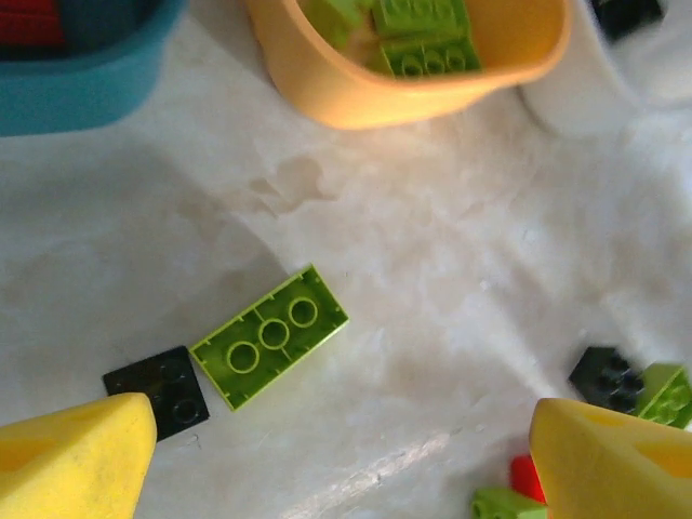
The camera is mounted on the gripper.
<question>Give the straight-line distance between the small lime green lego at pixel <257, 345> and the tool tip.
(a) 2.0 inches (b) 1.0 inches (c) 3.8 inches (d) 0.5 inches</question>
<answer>c</answer>
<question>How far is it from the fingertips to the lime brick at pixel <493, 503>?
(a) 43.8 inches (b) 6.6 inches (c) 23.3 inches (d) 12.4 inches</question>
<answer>b</answer>
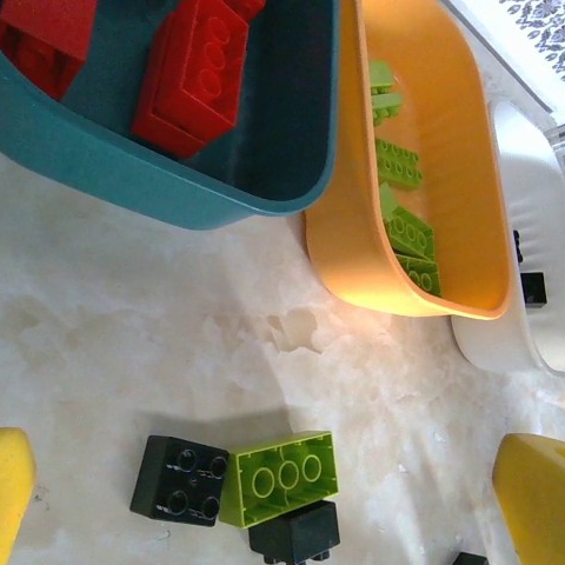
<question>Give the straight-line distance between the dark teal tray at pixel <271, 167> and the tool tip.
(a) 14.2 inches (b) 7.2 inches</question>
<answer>b</answer>
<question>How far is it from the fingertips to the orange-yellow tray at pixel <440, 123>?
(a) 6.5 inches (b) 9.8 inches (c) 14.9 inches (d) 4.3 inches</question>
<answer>c</answer>
